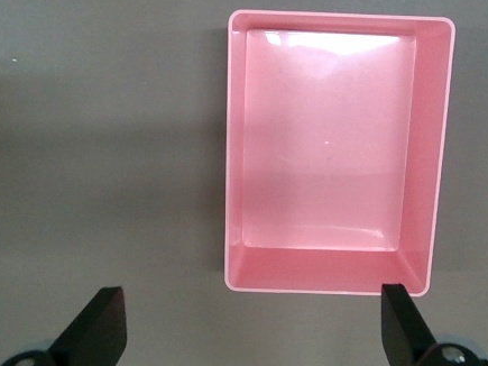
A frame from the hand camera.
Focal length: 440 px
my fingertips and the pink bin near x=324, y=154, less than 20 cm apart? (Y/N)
N
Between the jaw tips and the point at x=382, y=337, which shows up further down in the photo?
the point at x=382, y=337
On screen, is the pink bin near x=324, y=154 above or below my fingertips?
above
